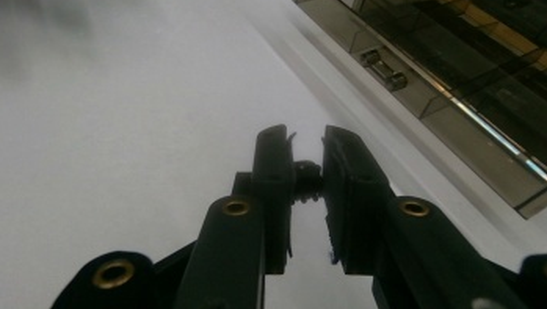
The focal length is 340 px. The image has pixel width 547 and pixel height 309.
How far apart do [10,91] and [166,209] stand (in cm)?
13.1

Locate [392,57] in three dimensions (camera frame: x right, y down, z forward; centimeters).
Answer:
(7.5, -6.1, 21.0)

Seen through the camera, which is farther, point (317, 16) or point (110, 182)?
point (317, 16)

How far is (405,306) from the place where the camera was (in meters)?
0.07

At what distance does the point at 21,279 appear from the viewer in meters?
0.15

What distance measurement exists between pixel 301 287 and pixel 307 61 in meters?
0.18

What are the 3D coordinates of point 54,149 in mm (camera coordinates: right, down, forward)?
(-123, -3, 191)

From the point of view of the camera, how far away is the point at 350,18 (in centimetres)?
22.9

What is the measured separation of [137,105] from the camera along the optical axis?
8.70 inches

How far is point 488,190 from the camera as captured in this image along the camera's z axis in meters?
0.22

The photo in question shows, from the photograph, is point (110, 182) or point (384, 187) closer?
point (384, 187)

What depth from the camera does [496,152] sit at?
0.573ft

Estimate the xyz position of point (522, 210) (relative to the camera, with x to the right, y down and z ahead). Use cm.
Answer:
(13.0, 2.9, 17.6)

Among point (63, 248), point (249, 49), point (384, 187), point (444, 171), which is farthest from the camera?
point (249, 49)

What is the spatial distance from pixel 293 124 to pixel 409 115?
0.09m

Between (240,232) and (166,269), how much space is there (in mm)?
16

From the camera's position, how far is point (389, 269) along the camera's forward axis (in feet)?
0.23

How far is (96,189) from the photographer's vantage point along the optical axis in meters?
0.18

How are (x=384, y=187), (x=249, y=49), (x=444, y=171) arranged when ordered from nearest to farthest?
(x=384, y=187), (x=444, y=171), (x=249, y=49)

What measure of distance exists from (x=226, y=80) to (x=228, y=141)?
5.8 centimetres

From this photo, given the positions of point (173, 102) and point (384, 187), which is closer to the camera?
point (384, 187)

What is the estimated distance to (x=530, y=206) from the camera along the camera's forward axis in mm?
170

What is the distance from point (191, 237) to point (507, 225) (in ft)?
0.61
